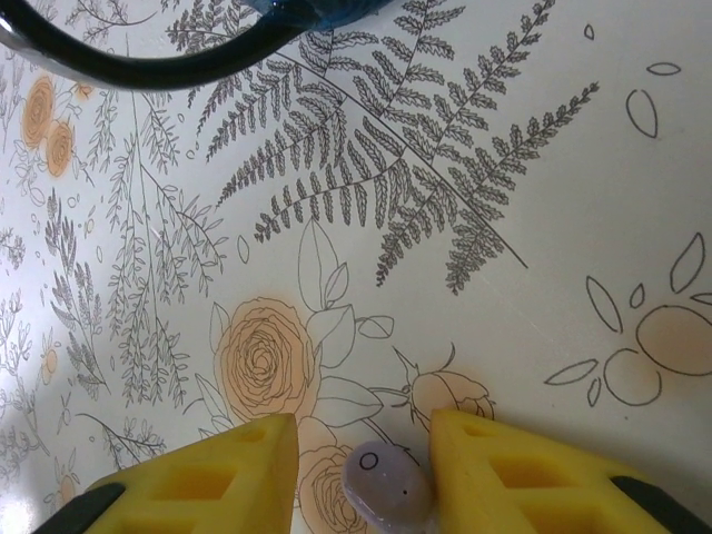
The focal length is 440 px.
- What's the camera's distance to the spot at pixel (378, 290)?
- approx. 10.7cm
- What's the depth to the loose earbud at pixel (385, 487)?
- approx. 8.8cm
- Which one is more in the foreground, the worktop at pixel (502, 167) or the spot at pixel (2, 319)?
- the worktop at pixel (502, 167)
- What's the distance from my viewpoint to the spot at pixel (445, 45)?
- approx. 10.3cm
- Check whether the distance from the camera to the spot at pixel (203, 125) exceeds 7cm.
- yep
